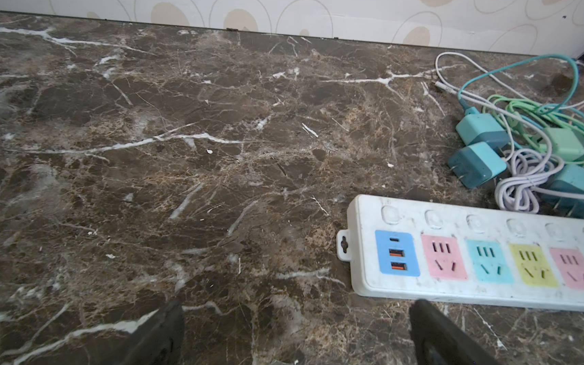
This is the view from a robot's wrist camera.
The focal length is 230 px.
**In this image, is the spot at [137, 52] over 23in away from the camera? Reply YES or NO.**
NO

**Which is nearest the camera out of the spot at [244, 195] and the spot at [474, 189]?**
the spot at [244, 195]

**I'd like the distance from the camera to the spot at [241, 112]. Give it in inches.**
11.1in

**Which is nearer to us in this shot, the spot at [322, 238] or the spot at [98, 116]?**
the spot at [322, 238]

